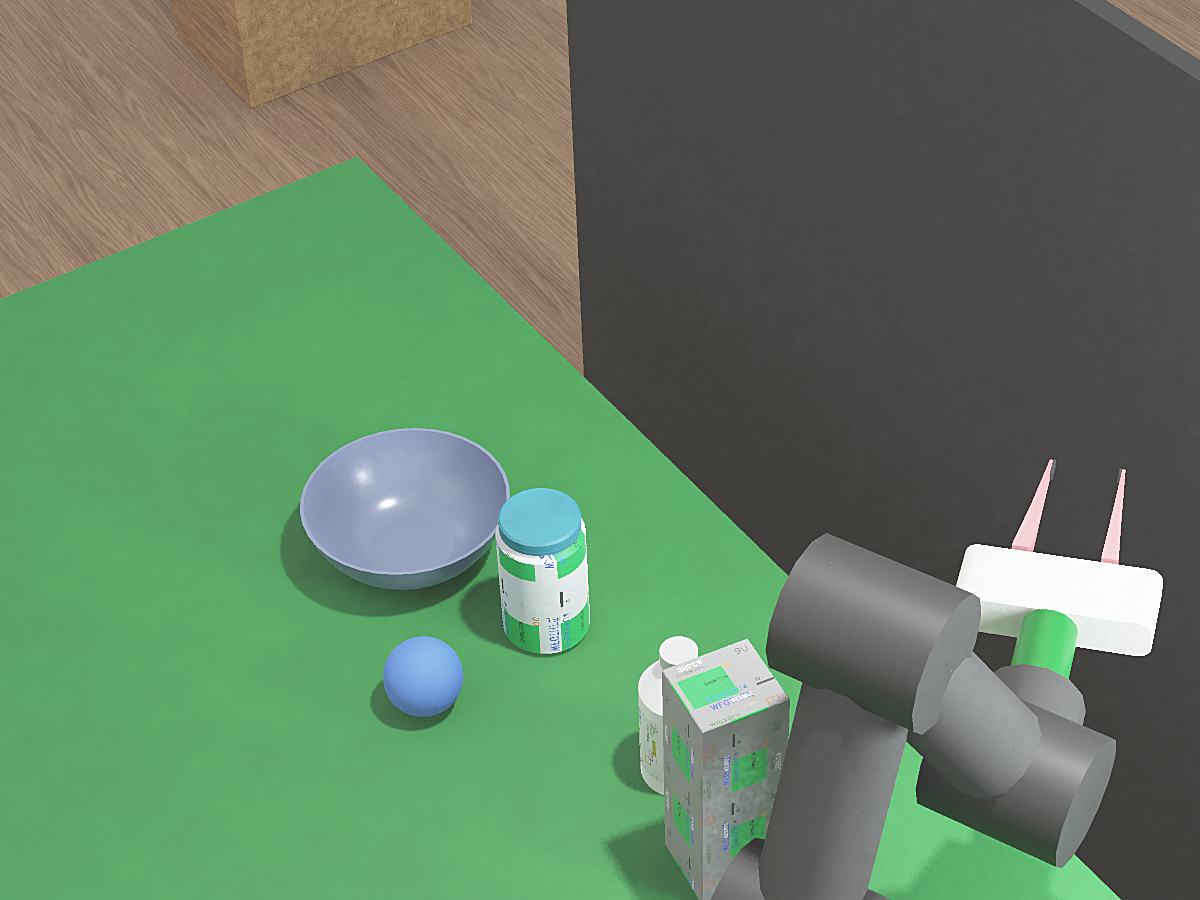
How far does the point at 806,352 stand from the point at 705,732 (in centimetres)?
86.4

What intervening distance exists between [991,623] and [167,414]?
0.866m

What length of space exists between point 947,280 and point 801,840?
753 millimetres

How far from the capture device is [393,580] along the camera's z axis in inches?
80.20

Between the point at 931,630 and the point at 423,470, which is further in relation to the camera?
the point at 423,470

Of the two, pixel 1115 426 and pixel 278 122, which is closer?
pixel 1115 426

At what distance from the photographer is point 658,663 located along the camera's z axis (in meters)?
1.869

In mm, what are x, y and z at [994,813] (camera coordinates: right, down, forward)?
(276, 254, 1665)

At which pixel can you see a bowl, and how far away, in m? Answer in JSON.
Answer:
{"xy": [404, 507], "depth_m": 2.169}

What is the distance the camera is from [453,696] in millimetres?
1968

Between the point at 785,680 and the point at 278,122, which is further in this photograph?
the point at 278,122

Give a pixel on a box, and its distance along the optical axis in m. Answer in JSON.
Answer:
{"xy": [720, 758], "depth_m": 1.732}

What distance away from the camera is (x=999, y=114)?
2.041 meters

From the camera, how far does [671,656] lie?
1.846 metres

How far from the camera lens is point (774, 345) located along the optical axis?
2.553 meters

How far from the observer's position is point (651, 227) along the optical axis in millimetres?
2688

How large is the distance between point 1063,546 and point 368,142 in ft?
6.979

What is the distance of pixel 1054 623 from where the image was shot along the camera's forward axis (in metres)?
1.778

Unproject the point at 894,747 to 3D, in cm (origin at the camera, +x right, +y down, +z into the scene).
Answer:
(19.7, 19.9, 159.4)
